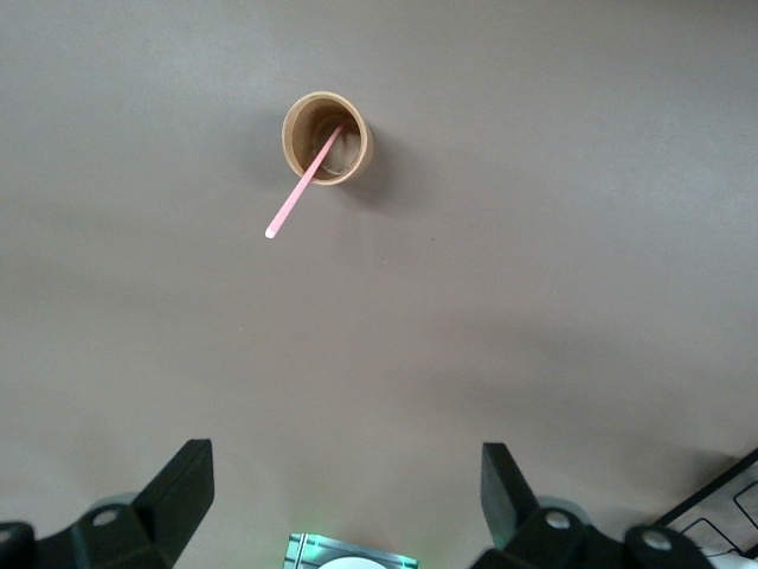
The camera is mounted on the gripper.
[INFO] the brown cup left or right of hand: left
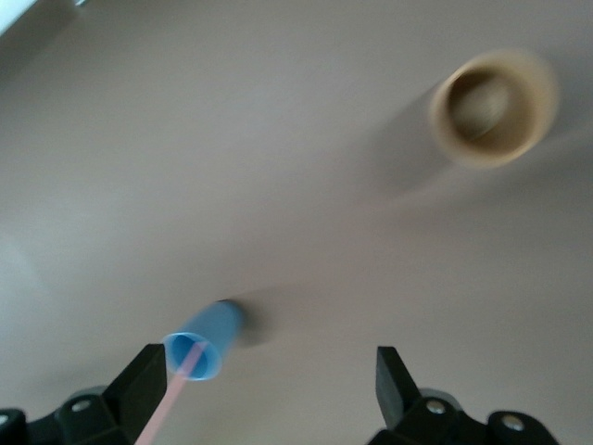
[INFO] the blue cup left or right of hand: left
